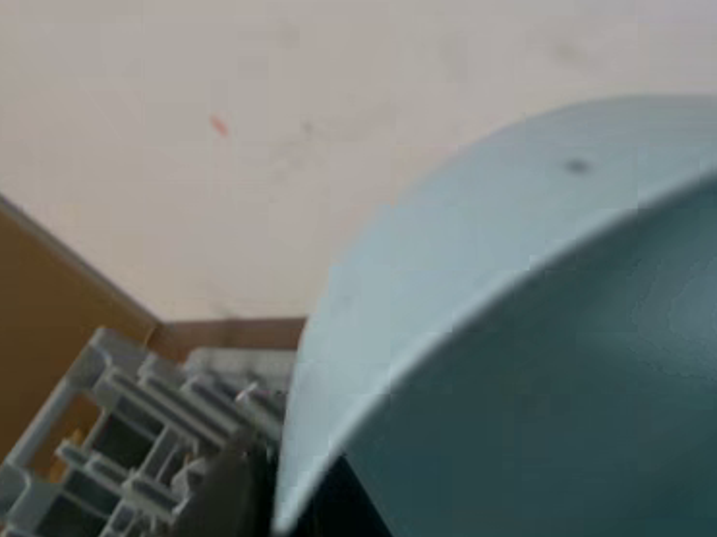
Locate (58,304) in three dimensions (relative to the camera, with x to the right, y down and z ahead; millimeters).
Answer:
(-283, 34, 562)

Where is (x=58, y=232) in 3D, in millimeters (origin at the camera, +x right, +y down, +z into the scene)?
(-277, -33, 548)

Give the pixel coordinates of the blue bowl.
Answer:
(615,344)

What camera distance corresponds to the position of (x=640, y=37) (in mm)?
200

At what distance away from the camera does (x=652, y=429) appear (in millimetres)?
139

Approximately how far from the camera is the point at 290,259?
1.314 feet

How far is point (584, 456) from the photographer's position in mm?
139

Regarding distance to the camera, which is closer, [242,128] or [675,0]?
[675,0]

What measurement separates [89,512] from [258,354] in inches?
6.30

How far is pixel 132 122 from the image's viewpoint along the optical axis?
351 millimetres

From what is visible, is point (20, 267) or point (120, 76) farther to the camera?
point (20, 267)

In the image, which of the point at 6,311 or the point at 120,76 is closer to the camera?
the point at 120,76

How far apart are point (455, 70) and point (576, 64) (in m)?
0.042

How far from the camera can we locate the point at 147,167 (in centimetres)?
38.2

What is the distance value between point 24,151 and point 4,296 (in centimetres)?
16.2

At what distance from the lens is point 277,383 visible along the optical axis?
368 millimetres

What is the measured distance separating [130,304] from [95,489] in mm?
234

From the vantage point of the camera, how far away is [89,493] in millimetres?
408
